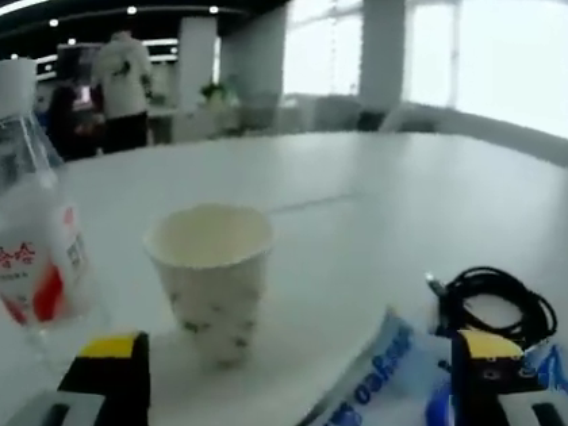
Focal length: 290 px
depth from camera for the paper cup at pixel (211,276)
I need it in inches. Answer: 4.8 inches
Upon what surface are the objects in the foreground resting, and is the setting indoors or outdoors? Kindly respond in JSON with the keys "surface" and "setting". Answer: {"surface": "white table", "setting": "indoors"}
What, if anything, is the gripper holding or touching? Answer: The gripper does not appear to be holding anything.
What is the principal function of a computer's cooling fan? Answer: It moves air to carry heat away from the computer's components.
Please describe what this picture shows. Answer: The picture shows a pale tabletop in a bright indoor space, with a clear bottle bearing a red-and-white label, a patterned paper cup, a blue-and-white package and a coiled black cable, while a gripper's tips are visible at the lower edge and a figure in a white top appears in the background.
